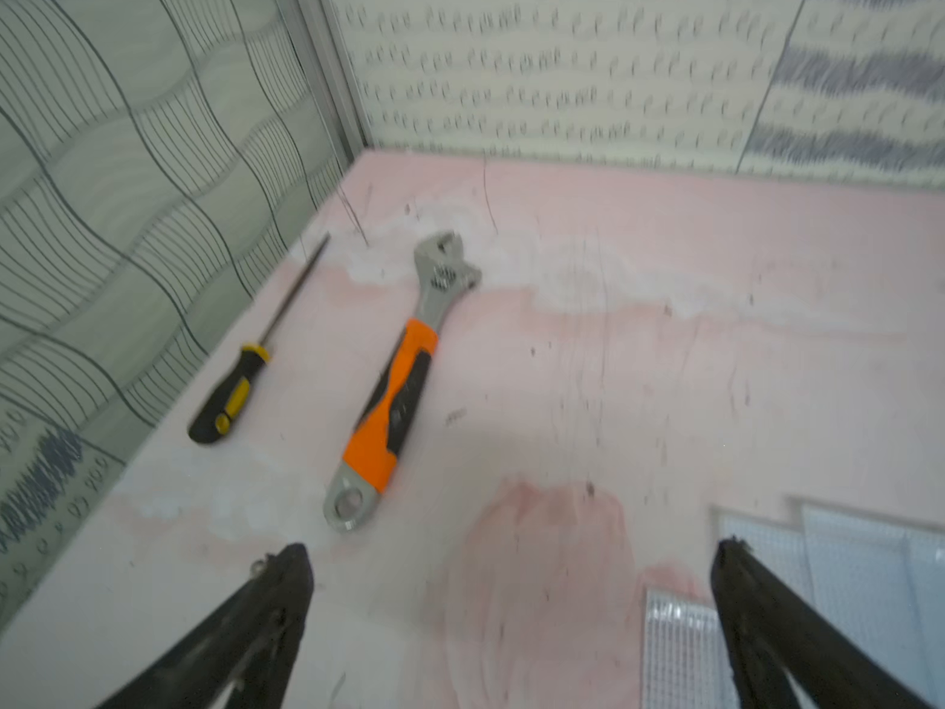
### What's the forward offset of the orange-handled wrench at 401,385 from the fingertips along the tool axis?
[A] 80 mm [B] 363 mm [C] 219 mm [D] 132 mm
[D] 132 mm

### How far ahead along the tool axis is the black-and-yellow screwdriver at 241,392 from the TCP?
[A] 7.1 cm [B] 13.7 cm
[B] 13.7 cm

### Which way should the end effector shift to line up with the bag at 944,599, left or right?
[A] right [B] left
[A] right

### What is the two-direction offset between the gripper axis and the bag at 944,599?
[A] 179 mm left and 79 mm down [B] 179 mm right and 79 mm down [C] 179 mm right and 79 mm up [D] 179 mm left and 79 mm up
[B] 179 mm right and 79 mm down

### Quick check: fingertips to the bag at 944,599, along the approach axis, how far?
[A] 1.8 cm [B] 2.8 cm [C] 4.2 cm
[C] 4.2 cm

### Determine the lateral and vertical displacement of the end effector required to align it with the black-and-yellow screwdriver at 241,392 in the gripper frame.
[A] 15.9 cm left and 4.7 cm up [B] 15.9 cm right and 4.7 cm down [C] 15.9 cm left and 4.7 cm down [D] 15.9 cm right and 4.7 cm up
[C] 15.9 cm left and 4.7 cm down

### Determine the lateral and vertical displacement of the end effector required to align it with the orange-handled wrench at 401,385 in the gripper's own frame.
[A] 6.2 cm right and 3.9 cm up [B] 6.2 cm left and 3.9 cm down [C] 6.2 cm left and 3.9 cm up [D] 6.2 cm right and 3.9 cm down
[B] 6.2 cm left and 3.9 cm down

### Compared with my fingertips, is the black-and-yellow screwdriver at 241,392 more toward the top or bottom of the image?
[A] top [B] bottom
[A] top

